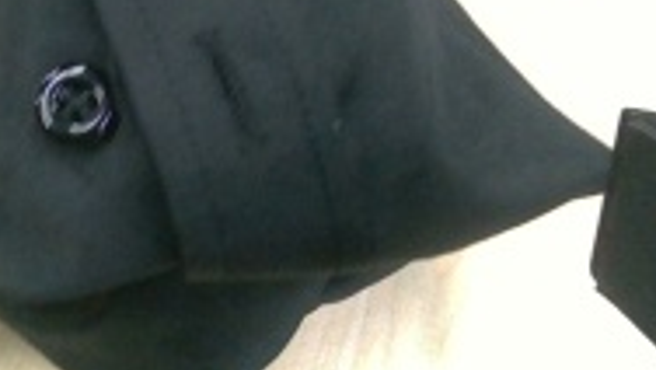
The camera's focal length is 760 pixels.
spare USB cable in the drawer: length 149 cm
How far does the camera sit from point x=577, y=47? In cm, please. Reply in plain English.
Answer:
Looking through the camera, point x=577, y=47 is about 26.7 cm away.
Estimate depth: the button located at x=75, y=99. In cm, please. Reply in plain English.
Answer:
The estimated depth of the button located at x=75, y=99 from the camera is 9.5 cm.
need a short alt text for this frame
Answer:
Close-up of a dark buttoned garment on a pale surface, with a black gripper part at the right edge.
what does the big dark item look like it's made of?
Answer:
It looks like woven fabric.
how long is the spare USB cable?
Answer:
The spare USB cable is 149 cm long.
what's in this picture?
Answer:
A dark piece of clothing with a shiny round button and a stitched buttonhole strip lies on a light surface, with a black block-like part at the right that's probably the gripper.
